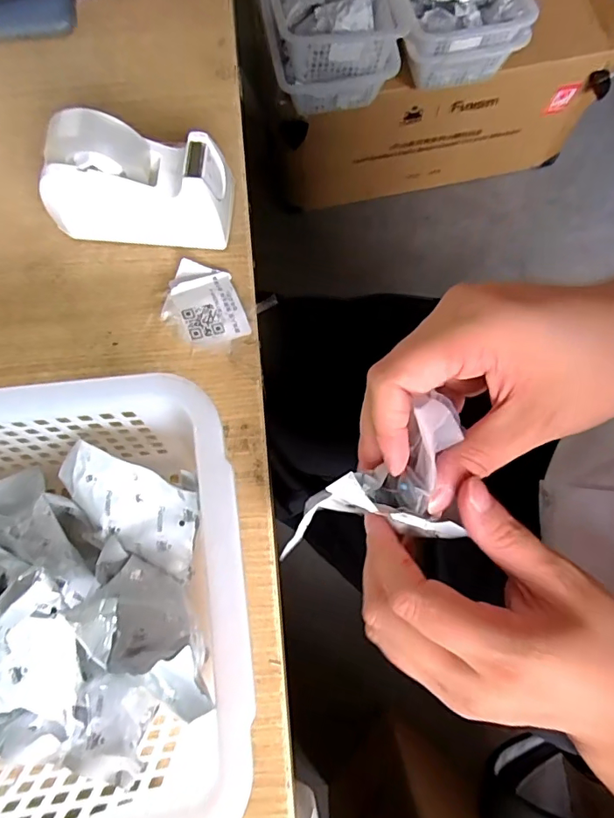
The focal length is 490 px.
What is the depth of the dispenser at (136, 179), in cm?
30.7
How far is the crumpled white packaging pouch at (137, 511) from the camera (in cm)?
25.4
